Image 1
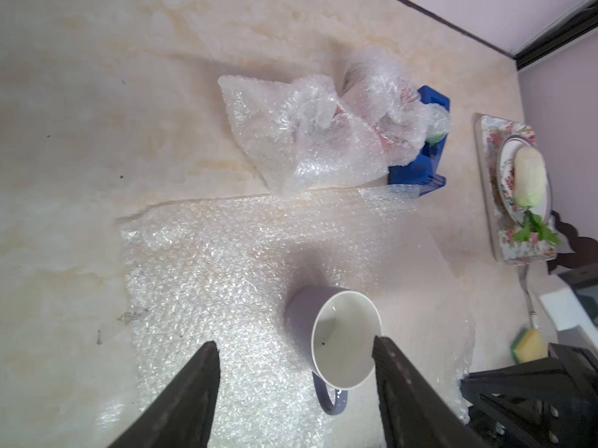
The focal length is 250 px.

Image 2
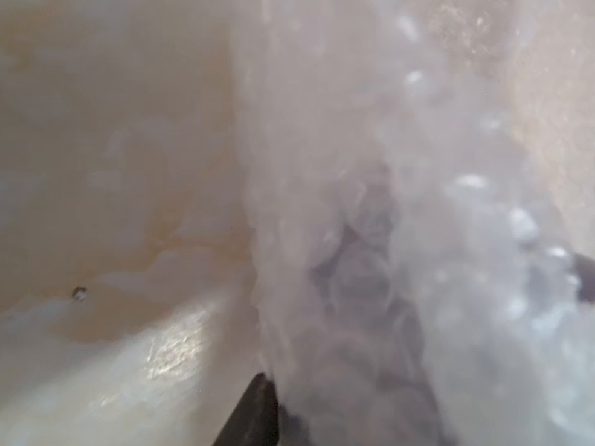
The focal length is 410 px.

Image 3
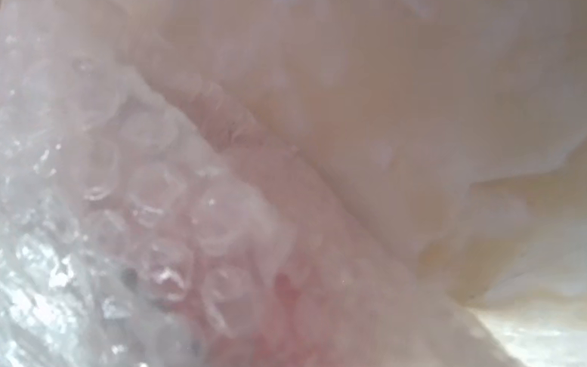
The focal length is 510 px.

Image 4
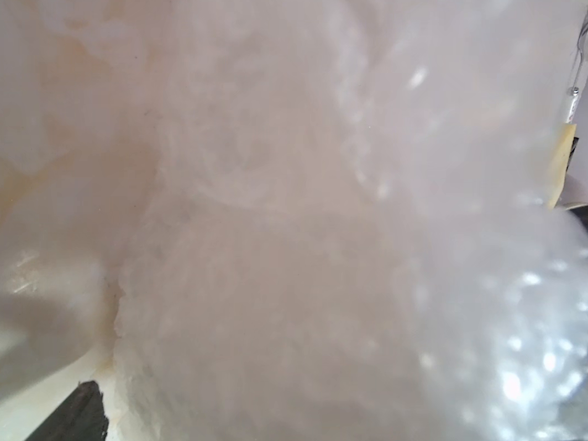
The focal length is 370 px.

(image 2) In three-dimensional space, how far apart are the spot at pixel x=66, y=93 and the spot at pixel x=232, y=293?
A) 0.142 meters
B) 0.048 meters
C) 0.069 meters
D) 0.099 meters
C) 0.069 meters
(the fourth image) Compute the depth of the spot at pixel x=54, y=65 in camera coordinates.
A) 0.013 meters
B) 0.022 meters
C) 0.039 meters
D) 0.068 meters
D) 0.068 meters
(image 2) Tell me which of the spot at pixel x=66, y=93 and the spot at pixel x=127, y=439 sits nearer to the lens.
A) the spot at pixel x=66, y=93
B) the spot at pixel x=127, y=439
A) the spot at pixel x=66, y=93
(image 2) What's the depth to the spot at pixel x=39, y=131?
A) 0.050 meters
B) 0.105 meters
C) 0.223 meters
B) 0.105 meters
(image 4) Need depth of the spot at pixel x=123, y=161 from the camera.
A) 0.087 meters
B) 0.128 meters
A) 0.087 meters
